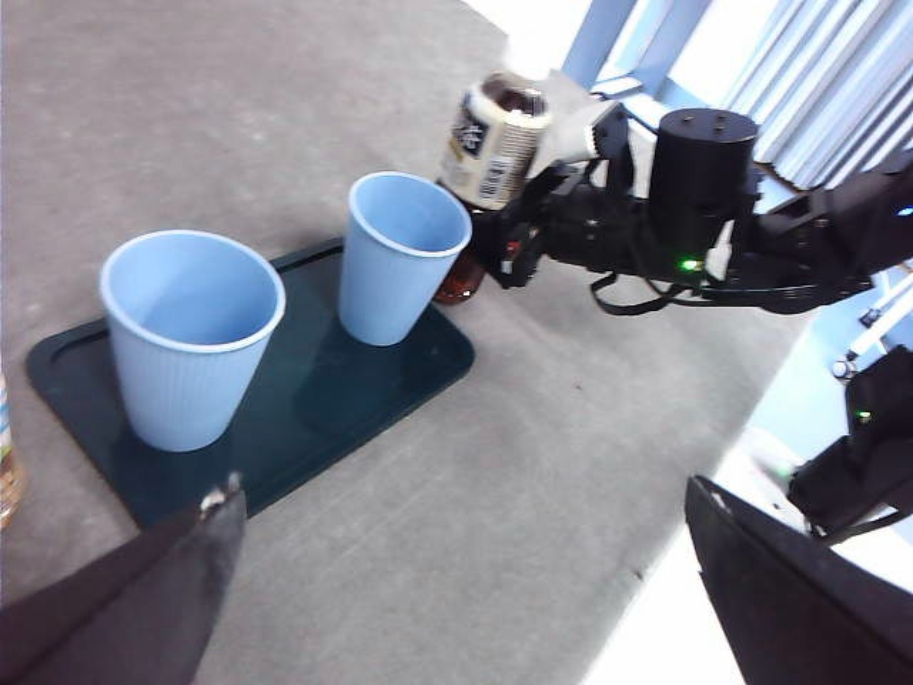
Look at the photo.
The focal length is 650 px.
Q: If I'm looking through this camera, how far away is the bottle seen at (502, 117), in centimetres? Just the number.
A: 42.7
Q: If I'm looking through this camera, how far away is the blue cup seen at (410, 227), in centimetres? Just the number.
A: 48.0
Q: Determine whether the blue cup seen at (410, 227) is narrower than 10cm.
A: Yes
